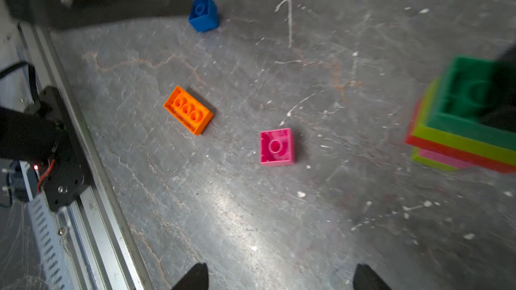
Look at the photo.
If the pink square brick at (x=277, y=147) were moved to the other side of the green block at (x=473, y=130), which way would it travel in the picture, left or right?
right
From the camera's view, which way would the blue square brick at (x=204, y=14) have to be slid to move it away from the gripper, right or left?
left
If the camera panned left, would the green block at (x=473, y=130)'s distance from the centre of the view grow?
yes
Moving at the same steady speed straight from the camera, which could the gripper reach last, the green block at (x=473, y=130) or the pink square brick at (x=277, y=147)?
the pink square brick
